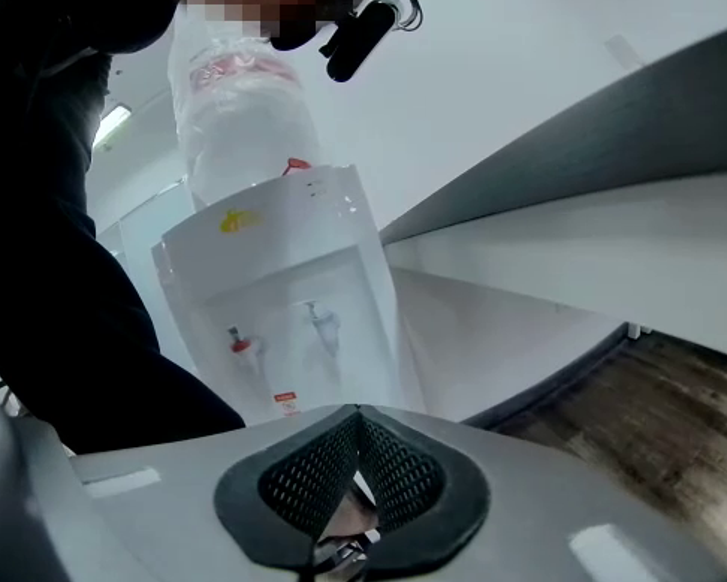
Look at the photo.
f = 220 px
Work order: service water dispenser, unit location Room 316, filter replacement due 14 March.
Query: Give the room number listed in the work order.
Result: Room 316
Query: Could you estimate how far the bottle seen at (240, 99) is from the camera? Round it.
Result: 24 cm
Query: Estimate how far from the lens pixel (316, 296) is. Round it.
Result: 26 cm
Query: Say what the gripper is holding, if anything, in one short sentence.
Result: The gripper isn't holding any object.
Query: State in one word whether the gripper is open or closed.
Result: Closed
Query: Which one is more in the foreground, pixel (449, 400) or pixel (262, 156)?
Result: pixel (262, 156)
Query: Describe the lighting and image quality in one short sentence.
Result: The room is brightly lit, but the image is a little soft and the dark clothing shows almost no detail.
